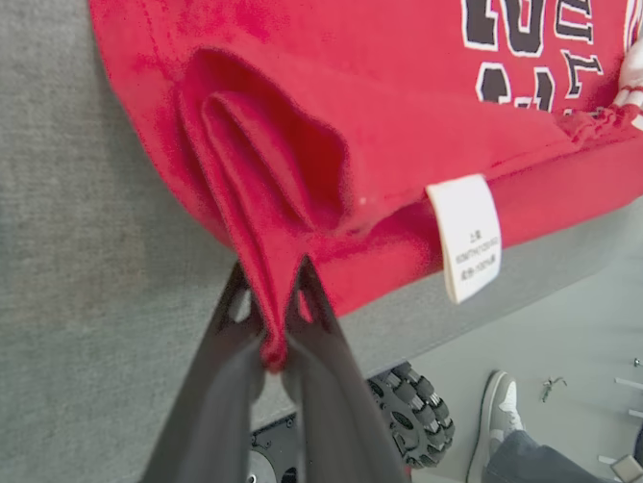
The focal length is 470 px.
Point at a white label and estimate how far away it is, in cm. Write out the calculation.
Pixel: (463, 239)
Edges: (457, 179), (479, 290)
Apparent span = √((479 − 457)² + (290 − 179)²) = 113 px
Physical span ≈ 3.0 cm
Depth = focal length × physical span ÷ apparent span = 470 × 3.0 ÷ 113 = 12.5 cm
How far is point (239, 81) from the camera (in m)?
0.107
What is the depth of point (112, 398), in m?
0.124
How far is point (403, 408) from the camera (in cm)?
52.2
